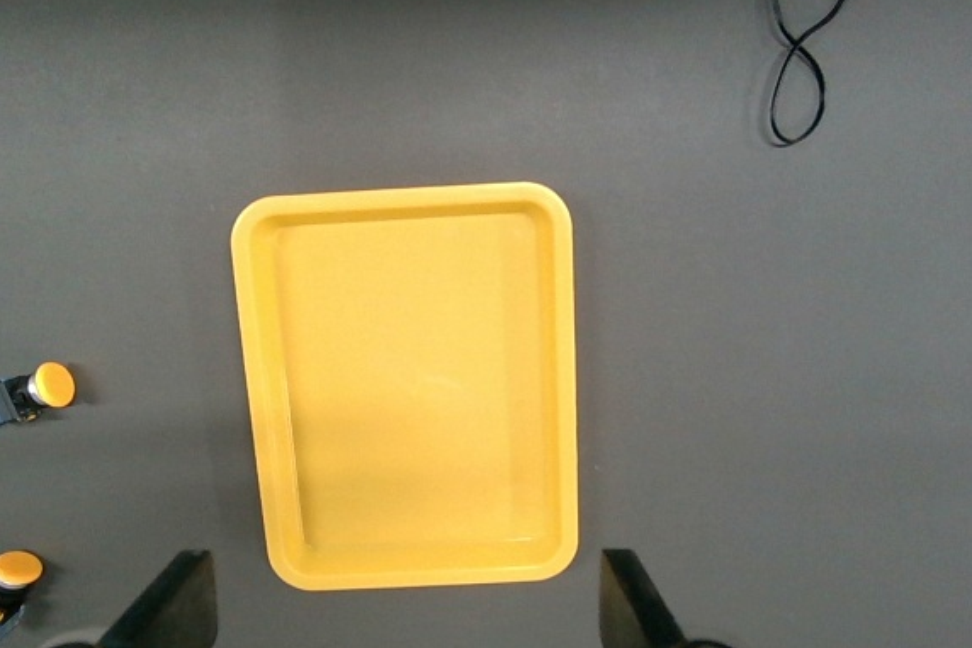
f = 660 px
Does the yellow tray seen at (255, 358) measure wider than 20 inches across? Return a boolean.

False

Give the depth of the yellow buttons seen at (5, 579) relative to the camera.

22.5 inches.

